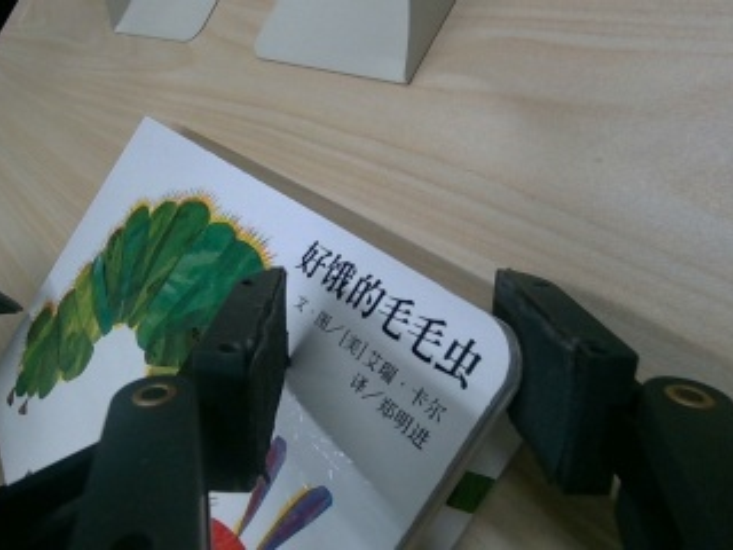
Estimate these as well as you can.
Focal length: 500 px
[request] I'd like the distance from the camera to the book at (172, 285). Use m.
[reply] 0.137 meters
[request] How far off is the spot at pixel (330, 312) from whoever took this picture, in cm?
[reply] 9.9 centimeters
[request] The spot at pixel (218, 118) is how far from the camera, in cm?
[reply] 19.8 centimeters
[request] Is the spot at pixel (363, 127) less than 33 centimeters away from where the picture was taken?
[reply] Yes
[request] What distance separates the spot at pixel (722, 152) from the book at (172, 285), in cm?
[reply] 13.4 centimeters
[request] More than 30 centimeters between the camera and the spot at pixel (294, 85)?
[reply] No
